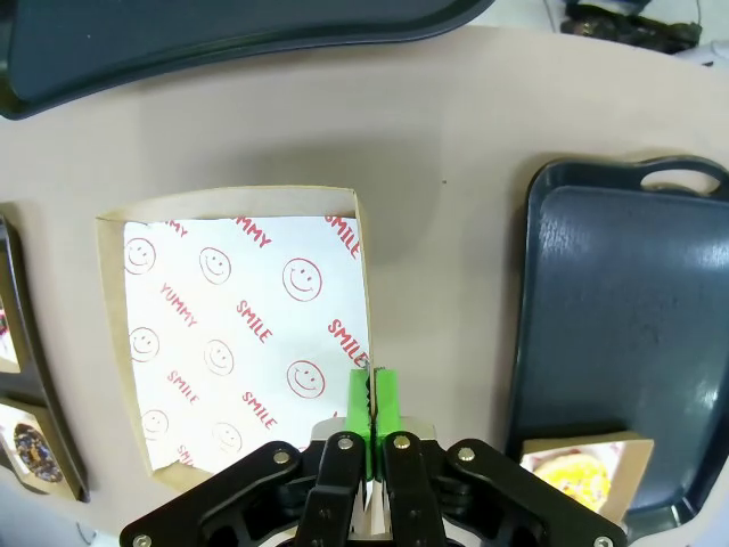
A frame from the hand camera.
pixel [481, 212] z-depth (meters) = 0.289
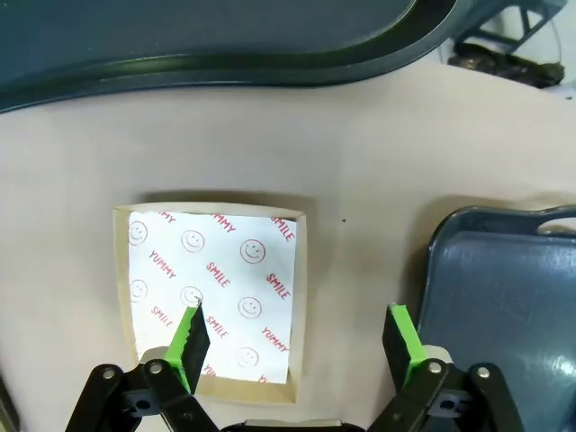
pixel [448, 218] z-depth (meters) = 0.186
